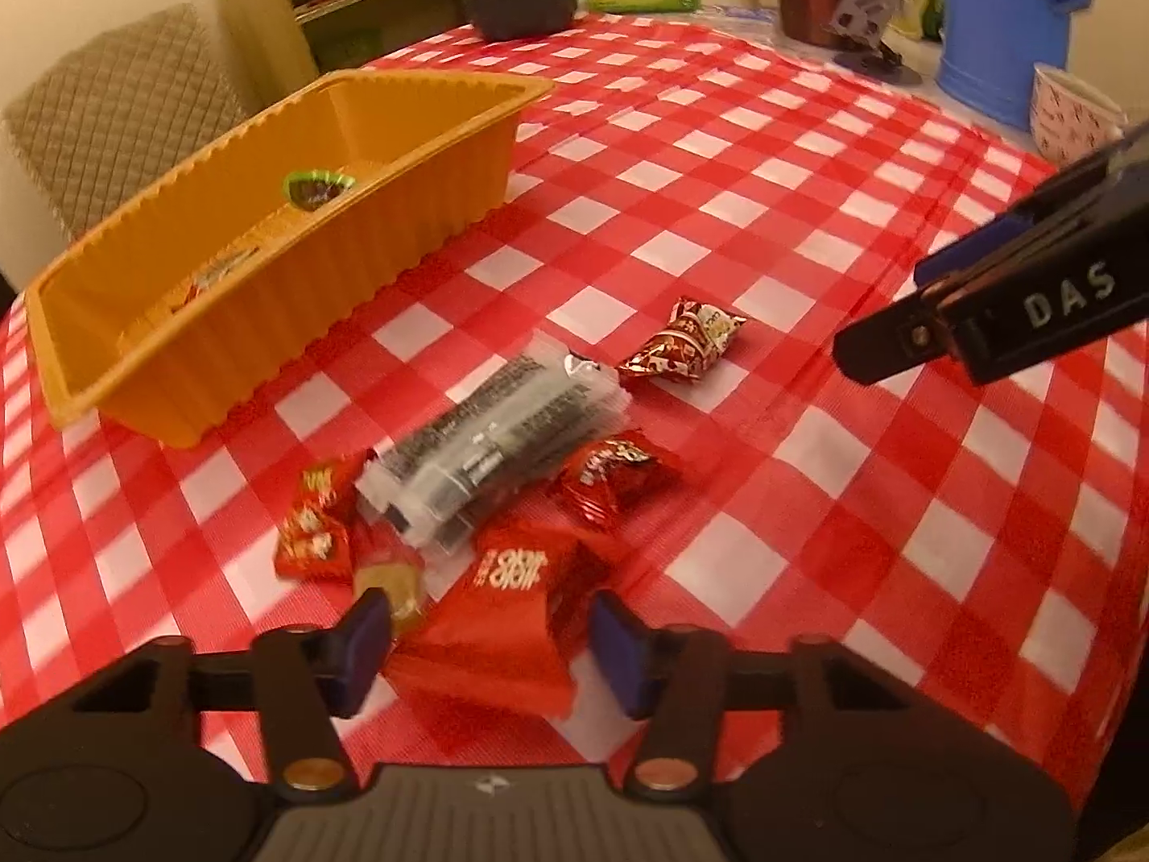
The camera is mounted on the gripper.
The z-distance from the camera to the red snack packet near 616,471 is 181 mm.
The red snack packet near 616,471 measures 33 mm across.
In terms of distance to the camera, between the orange tray near 142,304 and the red wrapper near 696,337 the larger belongs to the orange tray.
